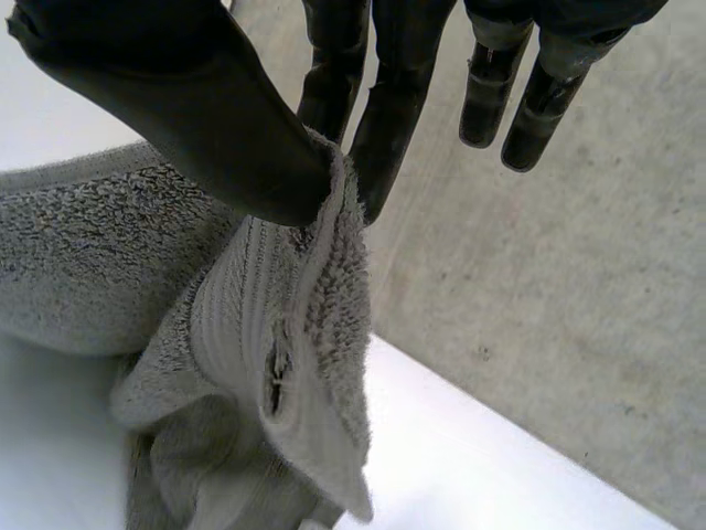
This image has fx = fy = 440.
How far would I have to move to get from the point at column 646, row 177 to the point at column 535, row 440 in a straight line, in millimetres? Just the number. 401
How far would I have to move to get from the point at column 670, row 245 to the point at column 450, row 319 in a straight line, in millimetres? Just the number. 316
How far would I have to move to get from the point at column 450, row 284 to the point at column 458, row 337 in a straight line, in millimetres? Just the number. 87
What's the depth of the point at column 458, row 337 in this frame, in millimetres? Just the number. 707
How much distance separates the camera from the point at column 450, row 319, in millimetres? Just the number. 713
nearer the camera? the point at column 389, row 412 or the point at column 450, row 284 point at column 389, row 412
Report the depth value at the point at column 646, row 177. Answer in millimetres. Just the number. 572
